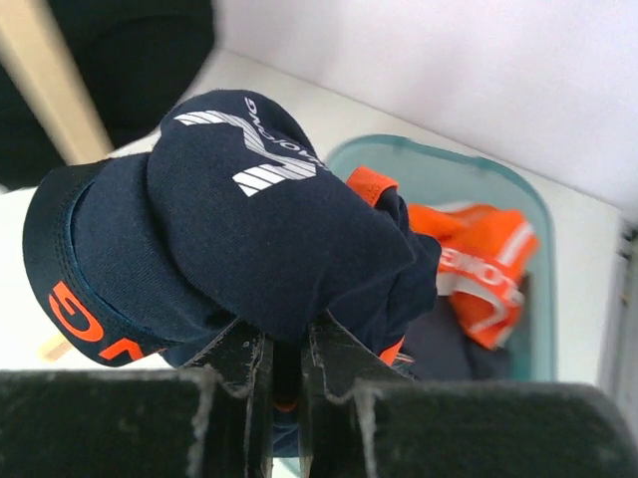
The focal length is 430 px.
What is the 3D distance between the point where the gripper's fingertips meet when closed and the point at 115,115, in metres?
0.241

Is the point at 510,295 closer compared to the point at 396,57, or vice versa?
the point at 510,295

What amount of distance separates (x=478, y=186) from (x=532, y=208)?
0.062 meters

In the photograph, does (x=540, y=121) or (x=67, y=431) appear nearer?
(x=67, y=431)

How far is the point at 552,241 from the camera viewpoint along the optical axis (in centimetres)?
46.5

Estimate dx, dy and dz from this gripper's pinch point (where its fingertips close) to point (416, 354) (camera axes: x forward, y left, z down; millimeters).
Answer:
(253, -100, 89)

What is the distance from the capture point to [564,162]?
0.577m

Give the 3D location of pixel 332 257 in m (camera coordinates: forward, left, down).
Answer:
(0.105, -0.003, 0.004)

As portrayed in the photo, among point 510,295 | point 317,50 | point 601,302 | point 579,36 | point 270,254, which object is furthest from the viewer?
point 317,50

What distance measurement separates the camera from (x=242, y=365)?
7.6cm

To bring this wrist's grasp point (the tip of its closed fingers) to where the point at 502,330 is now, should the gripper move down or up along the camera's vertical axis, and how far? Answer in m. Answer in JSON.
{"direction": "down", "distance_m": 0.071}

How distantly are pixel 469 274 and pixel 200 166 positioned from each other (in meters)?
0.341

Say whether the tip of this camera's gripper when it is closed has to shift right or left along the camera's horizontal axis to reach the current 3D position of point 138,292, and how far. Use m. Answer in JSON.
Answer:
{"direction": "left", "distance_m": 0.037}

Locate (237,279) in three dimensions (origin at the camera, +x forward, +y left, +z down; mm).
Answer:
(99, 19, 9)

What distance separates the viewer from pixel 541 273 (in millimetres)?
442

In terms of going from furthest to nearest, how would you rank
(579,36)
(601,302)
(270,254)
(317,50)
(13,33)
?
(317,50), (601,302), (579,36), (13,33), (270,254)

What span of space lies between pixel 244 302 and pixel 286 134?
6.3 centimetres

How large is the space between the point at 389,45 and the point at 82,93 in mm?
404

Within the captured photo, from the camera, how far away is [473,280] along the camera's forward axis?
0.398m

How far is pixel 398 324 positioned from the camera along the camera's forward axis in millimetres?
145

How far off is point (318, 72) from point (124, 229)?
0.580m

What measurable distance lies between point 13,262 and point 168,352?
1.475 ft

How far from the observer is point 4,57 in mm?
225

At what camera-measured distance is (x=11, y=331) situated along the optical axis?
0.428m

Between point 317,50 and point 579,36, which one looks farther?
point 317,50

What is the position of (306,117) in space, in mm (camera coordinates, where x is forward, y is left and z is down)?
(612, 19, -174)

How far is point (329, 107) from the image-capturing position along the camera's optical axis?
2.054 feet
